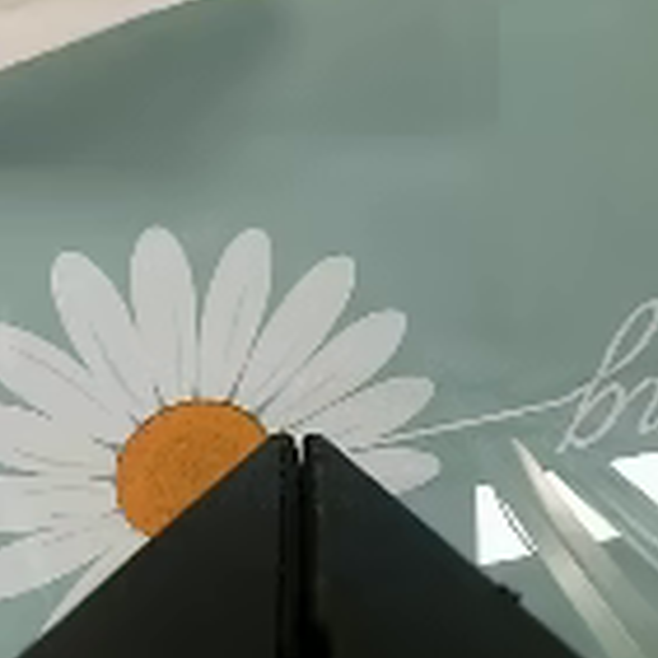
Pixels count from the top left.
(1) How far from the camera would you say pixel <632, 44> is?
[1] 42.5 cm
[2] 26.6 cm
Solution: [2]
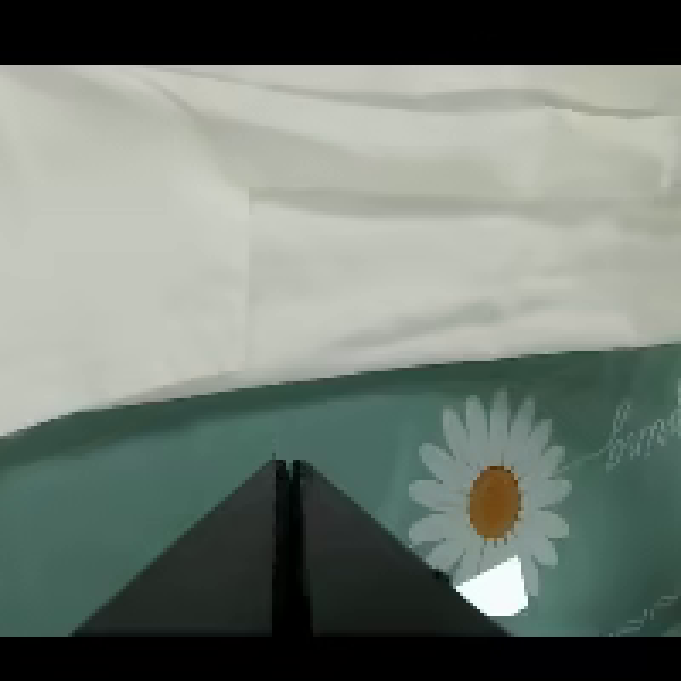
(2) How far from the camera would you say pixel <590, 376> is?
[1] 13.2 cm
[2] 91.5 cm
[3] 25.1 cm
[4] 47.9 cm
Solution: [4]
